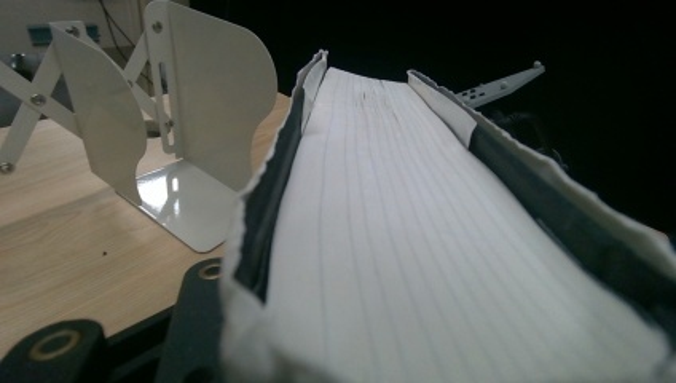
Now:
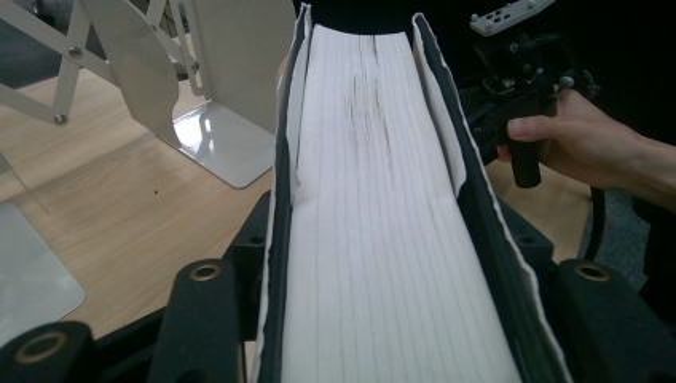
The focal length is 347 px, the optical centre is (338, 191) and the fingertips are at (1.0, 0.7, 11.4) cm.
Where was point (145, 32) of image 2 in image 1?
[120, 86]
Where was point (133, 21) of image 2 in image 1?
[108, 74]
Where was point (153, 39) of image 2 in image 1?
[128, 93]
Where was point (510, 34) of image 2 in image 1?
[486, 111]
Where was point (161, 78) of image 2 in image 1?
[130, 134]
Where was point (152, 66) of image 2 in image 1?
[122, 120]
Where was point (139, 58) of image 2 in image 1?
[109, 111]
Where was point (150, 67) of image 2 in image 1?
[120, 122]
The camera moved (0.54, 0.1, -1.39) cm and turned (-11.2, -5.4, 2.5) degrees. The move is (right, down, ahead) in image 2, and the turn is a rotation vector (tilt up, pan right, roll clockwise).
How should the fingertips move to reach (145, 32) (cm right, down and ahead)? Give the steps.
Match in image 1: (120, 86)
Lens distortion: small
Corrected for the turn = (120, 86) rotated by (11.2, 5.4, -2.5) degrees = (143, 24)
Parallax in y = 24 - 32 = -8 px, too small to triangulate
Depth by eye ≈ 25.2 cm
Right of the camera ≈ -14.1 cm
Down from the camera ≈ -11.7 cm
From the fingertips = (right, down, depth) - fingertips = (-14.1, -11.7, 25.2) - (1.0, 0.7, 11.4) = (-15.1, -12.4, 13.8) cm
If I closed now, would that point be between the fingertips? no
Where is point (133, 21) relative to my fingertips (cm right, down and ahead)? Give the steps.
Match in image 1: (108, 74)
Lens distortion: small
Corrected for the turn = (108, 74) rotated by (11.2, 5.4, -2.5) degrees = (129, 12)
Parallax in y = 12 - 21 = -9 px, too small to triangulate
Depth by eye ≈ 25.1 cm
Right of the camera ≈ -15.0 cm
Down from the camera ≈ -12.5 cm
From the fingertips = (right, down, depth) - fingertips = (-15.0, -12.5, 25.1) - (1.0, 0.7, 11.4) = (-16.0, -13.2, 13.7) cm
If I closed now, would that point be between the fingertips? no
